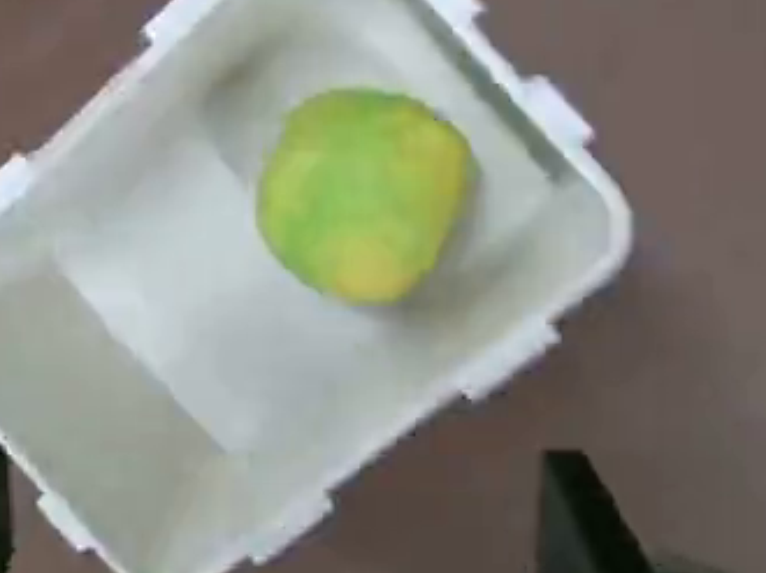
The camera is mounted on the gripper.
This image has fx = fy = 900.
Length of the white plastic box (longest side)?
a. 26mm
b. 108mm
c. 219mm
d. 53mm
c
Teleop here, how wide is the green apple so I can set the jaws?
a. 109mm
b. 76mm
b
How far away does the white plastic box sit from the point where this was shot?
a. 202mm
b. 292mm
b
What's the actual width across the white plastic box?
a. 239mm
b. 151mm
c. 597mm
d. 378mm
b
